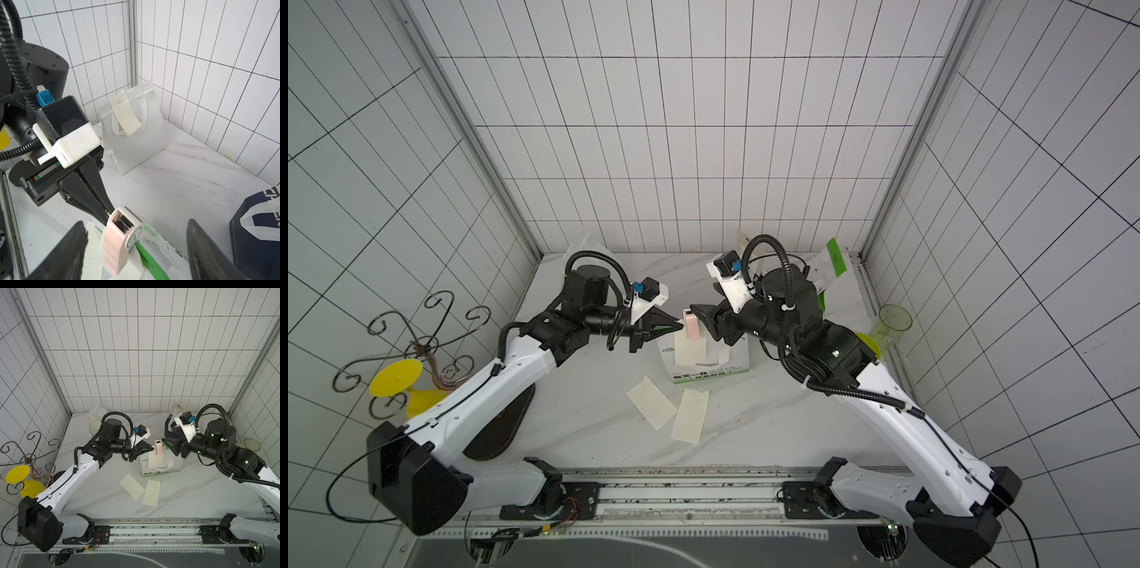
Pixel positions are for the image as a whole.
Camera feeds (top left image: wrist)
Check: the pink-and-white stapler located at (120, 233) lies to the left of the end effector? Yes or no?
yes
If we only count the gripper's forward direction, how far is the pink-and-white stapler located at (120, 233) from the fingertips (inches)?
1.1
To point my fingers straight at the pink-and-white stapler located at (120, 233), up or down in my image?
down
